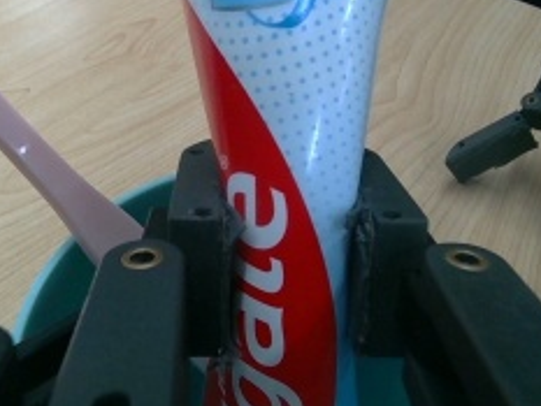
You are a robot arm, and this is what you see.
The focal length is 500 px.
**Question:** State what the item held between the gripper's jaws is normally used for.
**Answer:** Cleaning teeth

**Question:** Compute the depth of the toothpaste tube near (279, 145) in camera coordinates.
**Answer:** 81 mm

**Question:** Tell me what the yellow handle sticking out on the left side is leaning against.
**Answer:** The handle on the left is pale pink, not yellow, and it leans on the rim of a teal container.

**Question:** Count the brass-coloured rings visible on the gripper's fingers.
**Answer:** Two

